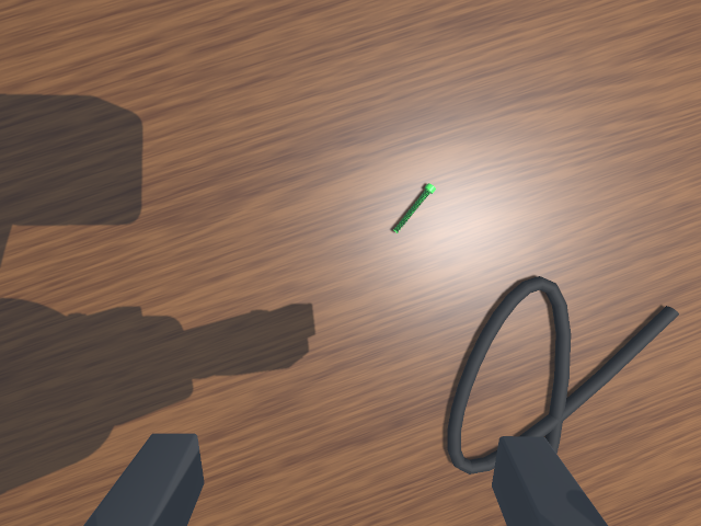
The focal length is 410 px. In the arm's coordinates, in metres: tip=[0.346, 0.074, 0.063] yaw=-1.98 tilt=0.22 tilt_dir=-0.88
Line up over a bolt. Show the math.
Bolt: pixel (427, 191)
Spot straight below the gripper: (326, 321)
Gap right in the image ~ 0.046 m
Gap up in the image ~ 0.062 m
Image right, in the arm's axes = (cos(yaw), sin(yaw)) = (cos(-1.98), sin(-1.98)) = (-0.398, -0.917)
Image up, in the arm's axes = (-sin(yaw), cos(yaw)) = (0.917, -0.398)
Move = gap right * image right + gap up * image up = 0.046 * (-0.398, -0.917) + 0.062 * (0.917, -0.398) = (0.039, -0.067) m
Goal = tip + move = (0.346, 0.074) + (0.039, -0.067) = (0.385, 0.007) m
Length of the move = sqrt(0.039**2 + (-0.067)**2) = 0.078 m
Lined up before the move (within 0.02 m)? 0.078 >= 0.02, so no
